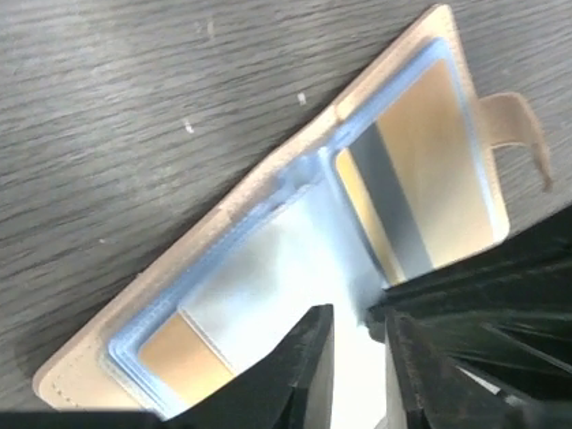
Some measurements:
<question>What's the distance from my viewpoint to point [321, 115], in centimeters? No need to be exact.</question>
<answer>17 cm</answer>
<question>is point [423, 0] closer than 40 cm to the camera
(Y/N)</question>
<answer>Y</answer>
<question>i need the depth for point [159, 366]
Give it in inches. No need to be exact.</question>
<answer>6 in</answer>
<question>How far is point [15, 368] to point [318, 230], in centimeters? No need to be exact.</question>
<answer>8 cm</answer>
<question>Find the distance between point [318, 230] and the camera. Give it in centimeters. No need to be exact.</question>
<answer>17 cm</answer>
